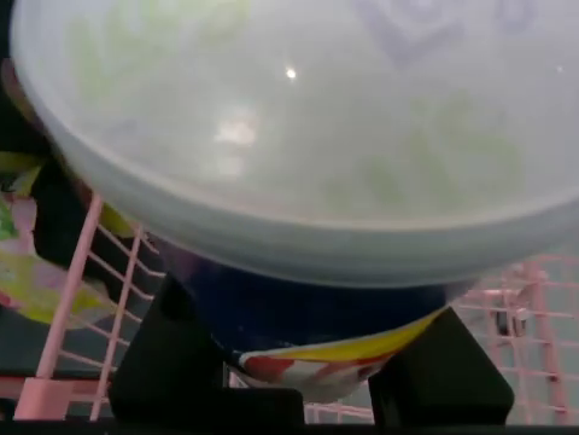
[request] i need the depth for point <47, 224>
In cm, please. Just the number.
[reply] 46.6
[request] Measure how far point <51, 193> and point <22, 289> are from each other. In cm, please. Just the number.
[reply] 17.9
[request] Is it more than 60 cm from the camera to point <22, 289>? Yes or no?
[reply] no
